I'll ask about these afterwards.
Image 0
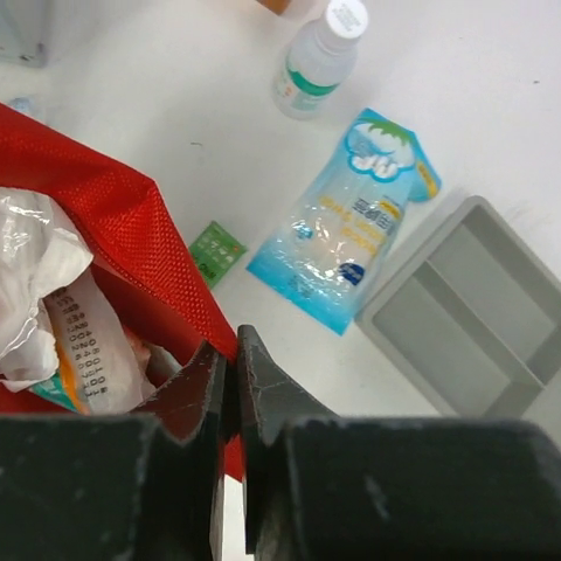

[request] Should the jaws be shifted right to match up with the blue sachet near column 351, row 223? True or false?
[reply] True
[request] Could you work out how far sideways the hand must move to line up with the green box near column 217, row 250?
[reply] 1.3 cm to the left
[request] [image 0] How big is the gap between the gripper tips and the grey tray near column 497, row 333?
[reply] 32.5 cm
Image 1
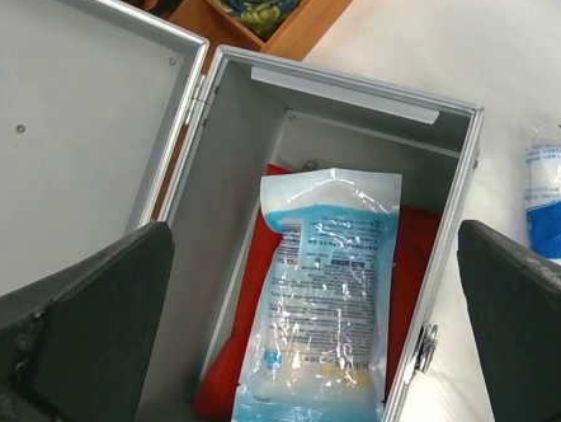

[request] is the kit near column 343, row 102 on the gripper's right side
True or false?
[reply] True
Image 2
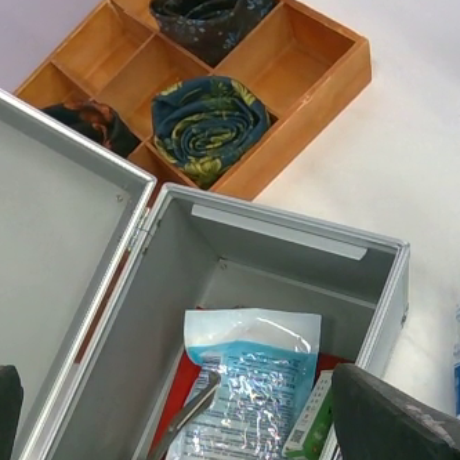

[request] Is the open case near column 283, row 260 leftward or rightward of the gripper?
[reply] Right
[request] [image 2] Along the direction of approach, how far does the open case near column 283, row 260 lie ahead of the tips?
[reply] 18.7 cm
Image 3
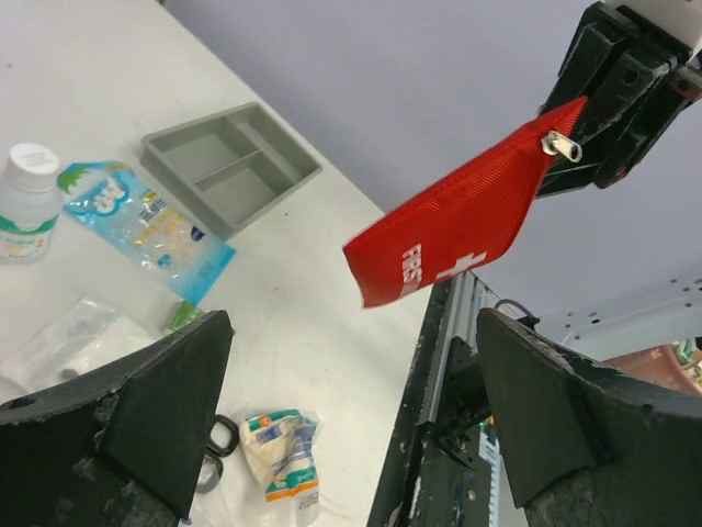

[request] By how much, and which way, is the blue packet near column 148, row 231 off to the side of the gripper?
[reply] 20.3 cm to the left
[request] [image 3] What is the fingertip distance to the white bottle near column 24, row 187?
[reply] 27.7 cm
